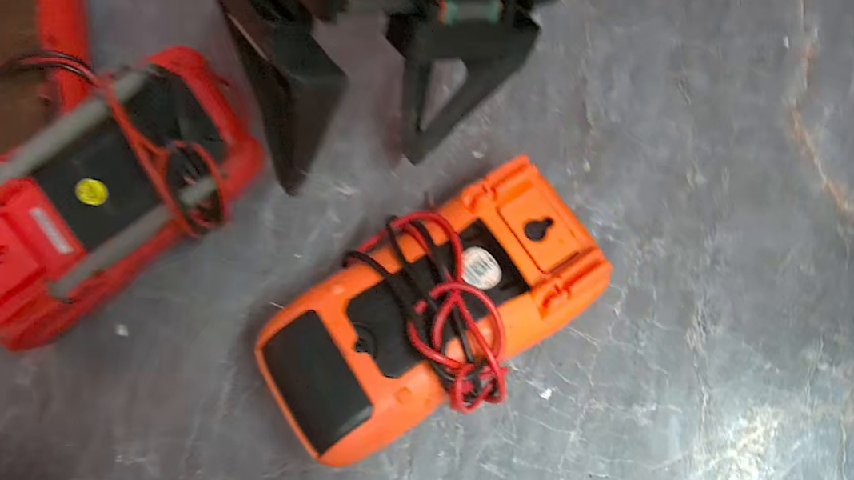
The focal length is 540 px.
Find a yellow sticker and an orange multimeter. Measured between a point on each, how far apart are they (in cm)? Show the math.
Yellow sticker: pixel (92, 193), depth ≈ 27.8 cm
Orange multimeter: pixel (476, 277), depth ≈ 26.0 cm
Offset in the image plane ≈ 20.0 cm
Depth offset = 27.8 - 26.0 = 1.8 cm
Total distance = √(offset in the image plane² + depth offset²) = √(20.0² + 1.8²) = 20.1 cm
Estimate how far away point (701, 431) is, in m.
0.273
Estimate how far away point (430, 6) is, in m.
0.185
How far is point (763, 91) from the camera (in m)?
0.316
